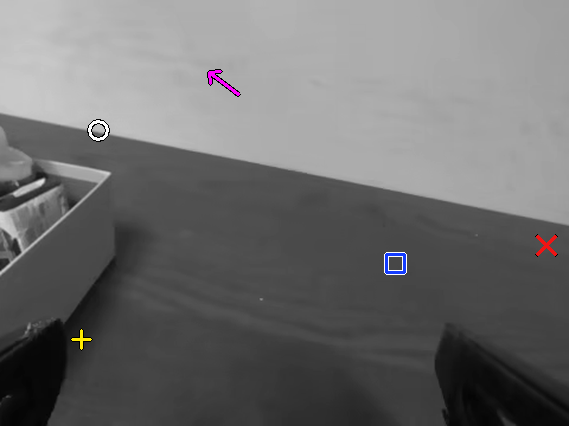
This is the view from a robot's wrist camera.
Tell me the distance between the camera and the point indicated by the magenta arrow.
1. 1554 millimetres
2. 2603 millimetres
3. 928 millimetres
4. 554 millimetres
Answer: 4. 554 millimetres
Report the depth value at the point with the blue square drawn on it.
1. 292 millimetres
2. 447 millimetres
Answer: 2. 447 millimetres
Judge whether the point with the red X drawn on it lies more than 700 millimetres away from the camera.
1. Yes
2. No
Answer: 2. No
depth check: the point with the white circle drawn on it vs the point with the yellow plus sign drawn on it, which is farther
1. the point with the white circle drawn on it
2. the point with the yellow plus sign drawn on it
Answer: 1. the point with the white circle drawn on it
